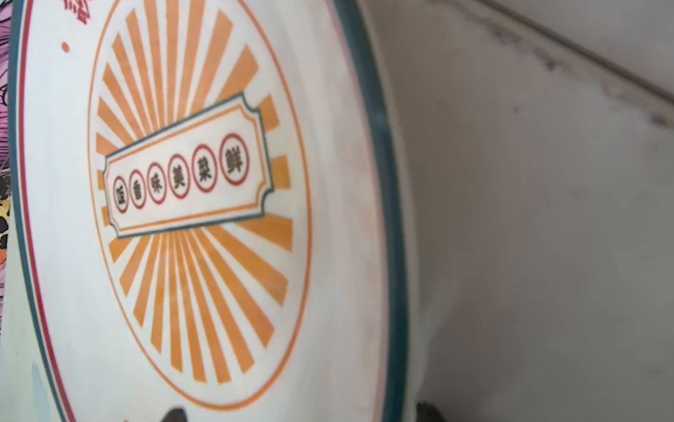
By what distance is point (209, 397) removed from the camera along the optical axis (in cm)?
14.8

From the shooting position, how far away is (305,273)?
0.362 feet

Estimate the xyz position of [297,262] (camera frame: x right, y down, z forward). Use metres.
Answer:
(-0.010, 0.011, 0.112)

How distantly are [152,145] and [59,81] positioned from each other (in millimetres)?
62

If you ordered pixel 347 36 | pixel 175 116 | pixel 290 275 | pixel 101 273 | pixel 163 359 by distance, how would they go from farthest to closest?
pixel 101 273 → pixel 163 359 → pixel 175 116 → pixel 290 275 → pixel 347 36

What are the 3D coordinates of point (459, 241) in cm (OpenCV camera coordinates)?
(2.2, 0.5, 9.0)

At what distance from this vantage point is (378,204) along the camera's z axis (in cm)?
7.2

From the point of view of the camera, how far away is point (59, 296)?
19.4 centimetres

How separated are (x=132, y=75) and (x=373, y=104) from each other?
11.5 cm

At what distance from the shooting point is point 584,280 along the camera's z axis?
7.8cm

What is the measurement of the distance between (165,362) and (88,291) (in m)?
0.051

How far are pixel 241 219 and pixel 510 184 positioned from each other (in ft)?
0.224

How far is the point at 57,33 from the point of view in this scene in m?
0.168

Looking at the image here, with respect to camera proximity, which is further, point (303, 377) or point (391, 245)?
point (303, 377)

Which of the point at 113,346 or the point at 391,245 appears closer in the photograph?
the point at 391,245

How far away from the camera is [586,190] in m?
0.075

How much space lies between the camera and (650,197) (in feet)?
0.229

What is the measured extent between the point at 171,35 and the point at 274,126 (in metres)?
0.050

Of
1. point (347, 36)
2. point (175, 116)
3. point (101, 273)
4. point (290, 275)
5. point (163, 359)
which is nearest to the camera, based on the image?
point (347, 36)

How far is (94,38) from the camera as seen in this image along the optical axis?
162 mm

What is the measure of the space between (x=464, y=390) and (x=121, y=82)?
0.136 metres

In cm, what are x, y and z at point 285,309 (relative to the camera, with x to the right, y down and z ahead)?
(-1.3, 2.2, 11.8)

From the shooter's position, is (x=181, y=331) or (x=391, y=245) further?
(x=181, y=331)
